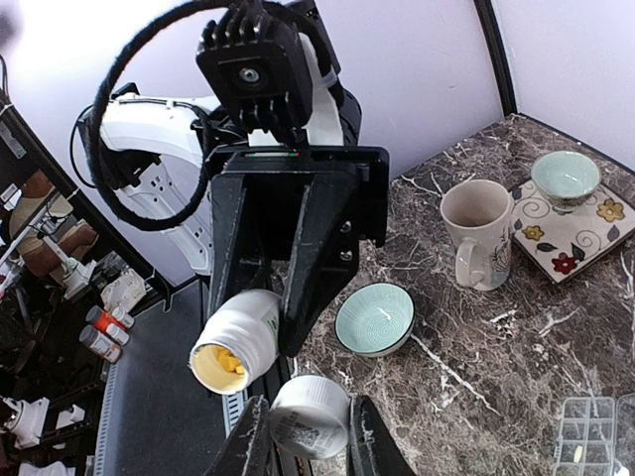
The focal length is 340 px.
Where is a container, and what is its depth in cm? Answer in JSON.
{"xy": [243, 327], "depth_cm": 11.5}
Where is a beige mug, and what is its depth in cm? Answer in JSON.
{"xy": [477, 207], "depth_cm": 41.7}
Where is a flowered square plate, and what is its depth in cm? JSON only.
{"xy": [563, 243], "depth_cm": 41.0}
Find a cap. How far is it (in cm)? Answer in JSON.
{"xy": [310, 409], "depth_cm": 8.4}
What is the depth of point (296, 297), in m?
0.134
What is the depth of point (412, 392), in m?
0.394
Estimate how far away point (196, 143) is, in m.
0.295
